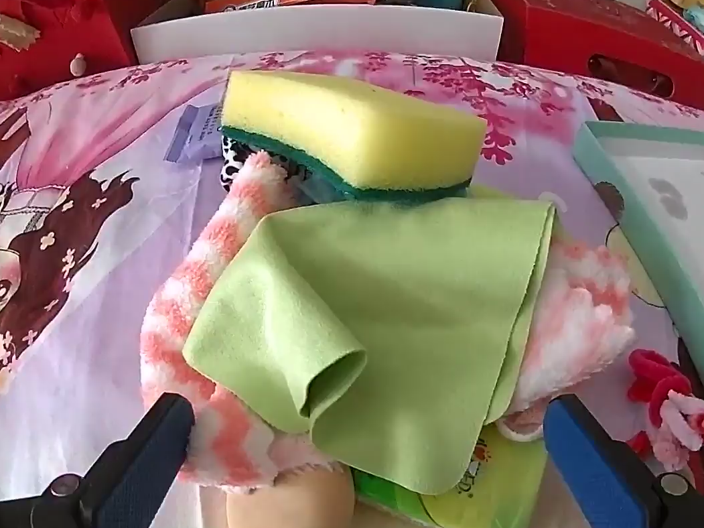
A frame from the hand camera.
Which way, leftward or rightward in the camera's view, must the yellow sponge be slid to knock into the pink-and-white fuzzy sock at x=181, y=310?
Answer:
leftward
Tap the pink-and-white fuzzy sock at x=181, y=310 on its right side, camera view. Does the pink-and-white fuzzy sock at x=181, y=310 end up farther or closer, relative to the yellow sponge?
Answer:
farther
